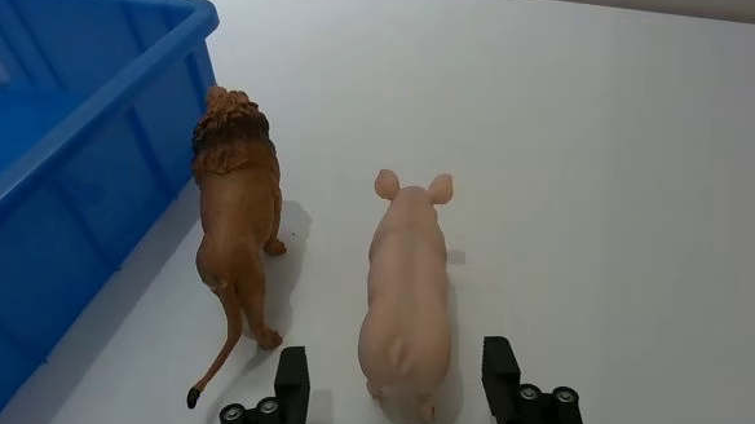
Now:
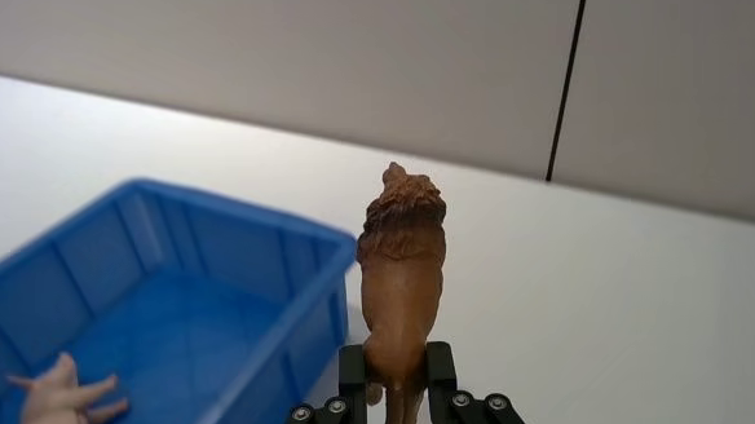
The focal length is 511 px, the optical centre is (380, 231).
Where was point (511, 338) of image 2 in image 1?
[402, 124]
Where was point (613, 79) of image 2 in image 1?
out of view
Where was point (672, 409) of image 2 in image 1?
[561, 169]
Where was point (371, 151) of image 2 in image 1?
out of view
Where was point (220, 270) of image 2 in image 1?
[74, 79]
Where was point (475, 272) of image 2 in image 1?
[366, 70]
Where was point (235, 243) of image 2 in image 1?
[81, 36]
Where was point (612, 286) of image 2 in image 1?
[508, 73]
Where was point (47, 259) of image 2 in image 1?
out of view
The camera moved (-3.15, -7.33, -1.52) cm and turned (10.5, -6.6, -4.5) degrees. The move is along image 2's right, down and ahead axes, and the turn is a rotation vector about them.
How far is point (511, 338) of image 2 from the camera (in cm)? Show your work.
Same point in image 1: (402, 124)
Lens distortion: small
Corrected for the turn = (402, 124) rotated by (-10.5, 6.6, 4.5) degrees = (465, 223)
Disparity in y = 223 - 338 = -115 px
Pixels from centre = 223 - 231 = -8 px
Depth = (focal length * move down - pixels from centre * move ahead) / disparity = (511 * (-7.33) - (-8) * (-1.52)) / (-115) = (-3745.63 - 12.16) / (-115) = -3757.79 / (-115) = 32.7 cm
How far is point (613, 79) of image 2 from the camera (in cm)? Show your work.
Same point in image 1: out of view, so can't triangulate
Estimated depth ~ 39.1 cm
